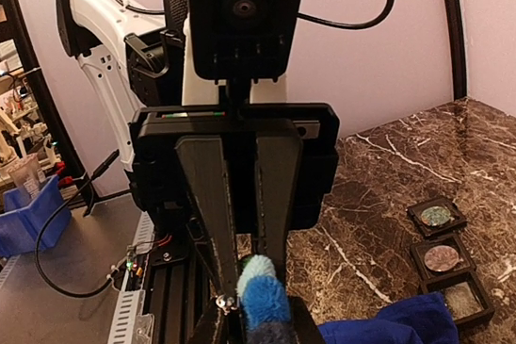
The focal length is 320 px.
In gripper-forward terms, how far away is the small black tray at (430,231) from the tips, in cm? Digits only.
23
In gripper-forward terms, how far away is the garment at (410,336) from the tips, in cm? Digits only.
7
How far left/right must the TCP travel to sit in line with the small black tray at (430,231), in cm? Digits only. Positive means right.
23
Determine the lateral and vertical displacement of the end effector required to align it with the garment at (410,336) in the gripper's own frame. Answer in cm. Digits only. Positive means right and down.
[14, 16]
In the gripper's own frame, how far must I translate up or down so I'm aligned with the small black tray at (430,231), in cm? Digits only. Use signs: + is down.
18
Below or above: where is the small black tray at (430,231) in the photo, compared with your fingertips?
above
